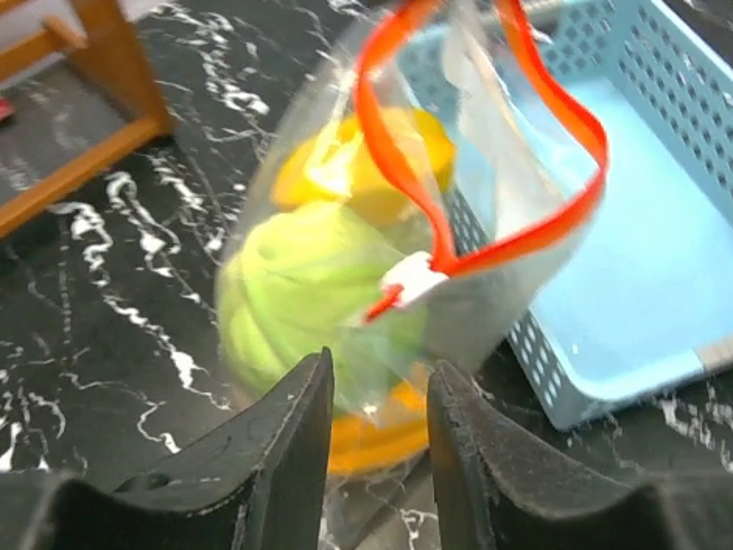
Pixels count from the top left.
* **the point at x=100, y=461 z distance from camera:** 37.1cm.
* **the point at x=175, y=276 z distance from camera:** 44.4cm.
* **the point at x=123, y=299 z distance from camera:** 43.6cm.
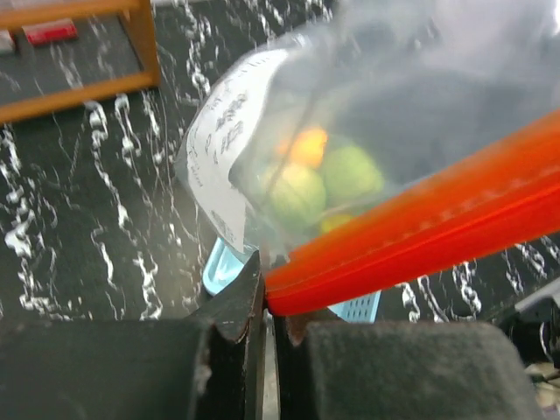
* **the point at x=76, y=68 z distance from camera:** 51.8cm.
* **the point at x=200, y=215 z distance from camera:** 48.9cm.
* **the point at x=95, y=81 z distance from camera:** 51.9cm.
